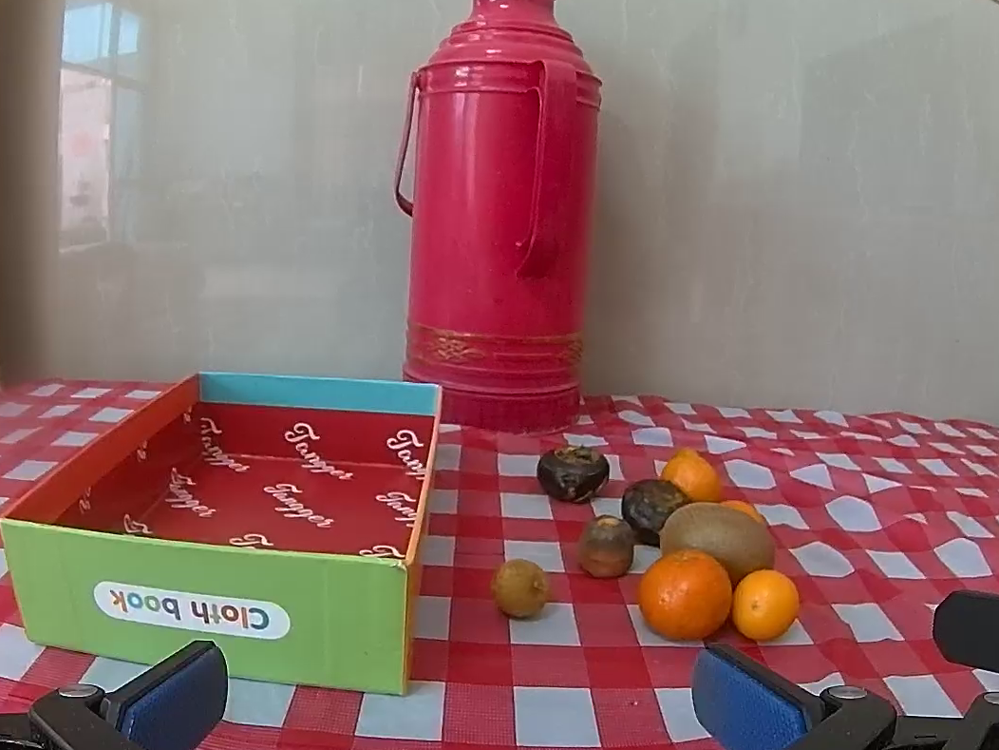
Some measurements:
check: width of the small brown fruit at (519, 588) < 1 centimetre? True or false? False.
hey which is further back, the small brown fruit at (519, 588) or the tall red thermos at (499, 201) The tall red thermos.
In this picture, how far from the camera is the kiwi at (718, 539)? 313 millimetres.
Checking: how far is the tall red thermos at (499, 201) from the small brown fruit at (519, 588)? 304 millimetres.
